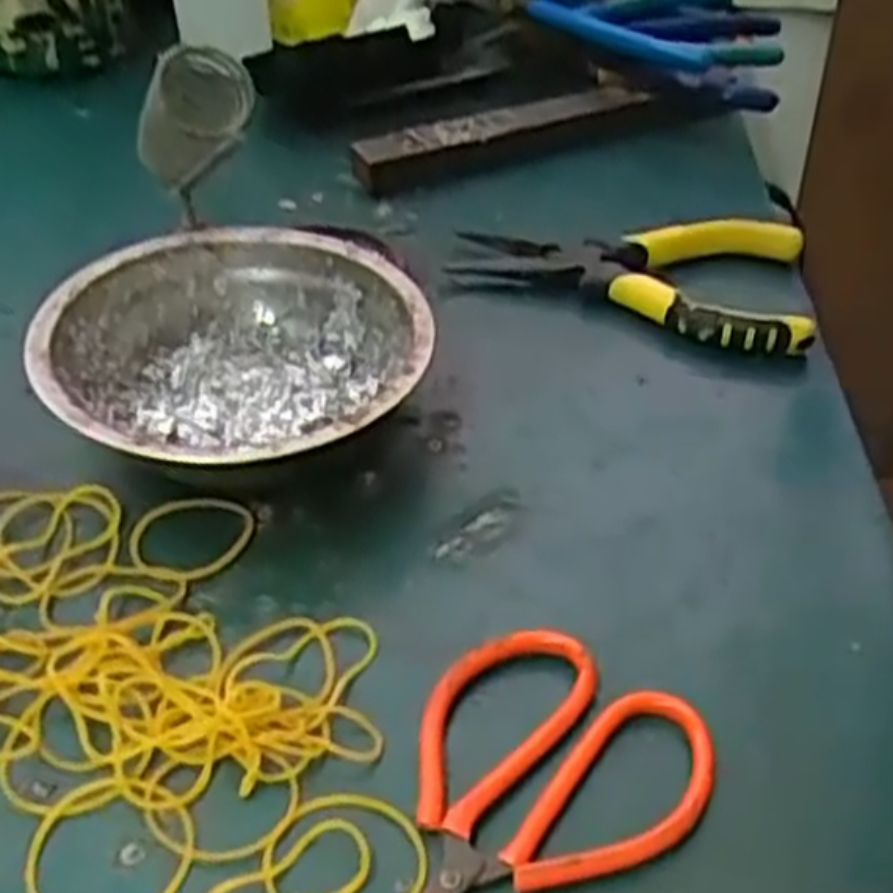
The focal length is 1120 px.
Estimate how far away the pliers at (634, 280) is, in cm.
45.8
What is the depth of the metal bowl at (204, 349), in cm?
38.6
